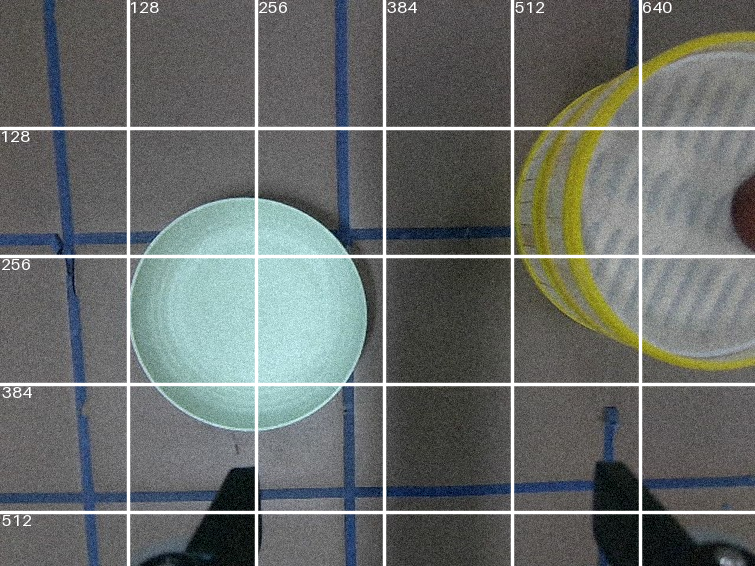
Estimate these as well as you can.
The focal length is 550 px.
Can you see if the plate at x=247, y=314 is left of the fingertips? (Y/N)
Y

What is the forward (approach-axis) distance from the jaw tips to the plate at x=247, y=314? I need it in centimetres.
32.9 centimeters

